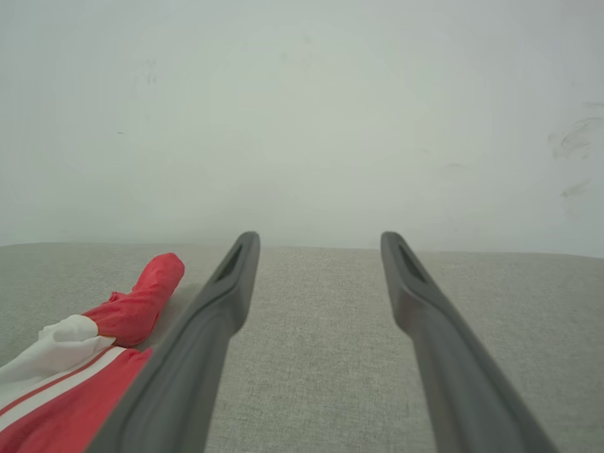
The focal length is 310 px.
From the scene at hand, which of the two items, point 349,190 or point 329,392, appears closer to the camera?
point 329,392

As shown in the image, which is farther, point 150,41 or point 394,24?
point 150,41

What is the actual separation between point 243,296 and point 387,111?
0.51 meters

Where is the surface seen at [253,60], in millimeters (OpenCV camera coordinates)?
(-84, -286, 527)

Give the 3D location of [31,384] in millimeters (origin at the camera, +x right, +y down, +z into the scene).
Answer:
(-185, 108, 210)

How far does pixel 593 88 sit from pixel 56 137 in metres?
1.02

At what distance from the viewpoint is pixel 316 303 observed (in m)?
0.32

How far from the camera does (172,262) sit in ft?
1.08

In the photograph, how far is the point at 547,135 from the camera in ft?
1.57

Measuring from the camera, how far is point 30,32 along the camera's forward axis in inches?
23.26

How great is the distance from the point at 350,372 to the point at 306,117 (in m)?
0.44

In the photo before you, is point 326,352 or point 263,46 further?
point 263,46

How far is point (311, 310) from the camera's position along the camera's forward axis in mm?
309

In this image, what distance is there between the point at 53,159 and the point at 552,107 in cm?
99.7

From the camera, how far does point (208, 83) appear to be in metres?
0.56

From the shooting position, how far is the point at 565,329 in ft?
0.85

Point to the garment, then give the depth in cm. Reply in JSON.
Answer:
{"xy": [74, 352], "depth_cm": 23.1}

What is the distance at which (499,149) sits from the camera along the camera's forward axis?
50.3cm
